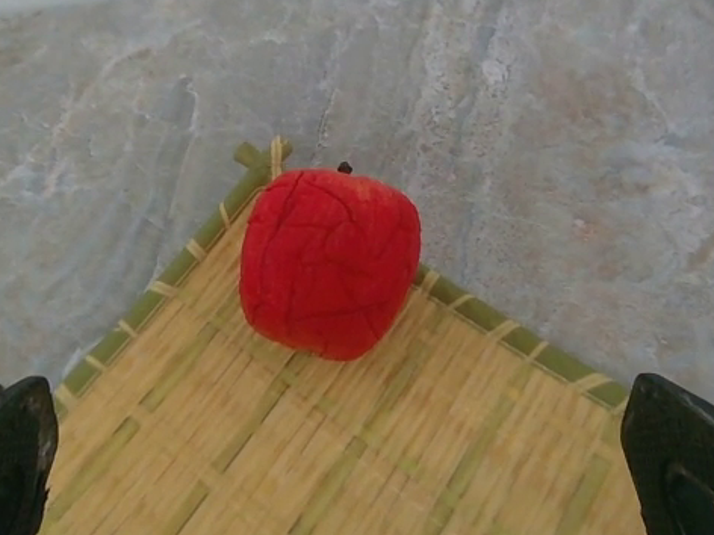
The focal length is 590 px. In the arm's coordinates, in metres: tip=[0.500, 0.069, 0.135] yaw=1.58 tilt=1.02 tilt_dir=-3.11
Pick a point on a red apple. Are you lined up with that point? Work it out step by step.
Red apple: at (330, 259)
Spot straight below the gripper: (353, 491)
Offset right in the image: about -0.004 m
Offset up in the image: about 0.057 m
Image right, in the arm's axes = (cos(yaw), sin(yaw)) = (cos(1.58), sin(1.58)) = (-0.009, 1.000)
Image up, in the arm's axes = (-sin(yaw), cos(yaw)) = (-1.000, -0.009)
Move = offset right * image right + offset up * image up = -0.004 * (-0.009, 1.000) + 0.057 * (-1.000, -0.009) = (-0.057, -0.005) m
New position = tip + move = (0.500, 0.069) + (-0.057, -0.005) = (0.443, 0.064) m
Distance to move = sqrt((-0.057)^2 + (-0.005)^2) = 0.057 m
Lined up (within 0.02 m)? 0.057 >= 0.02, so no
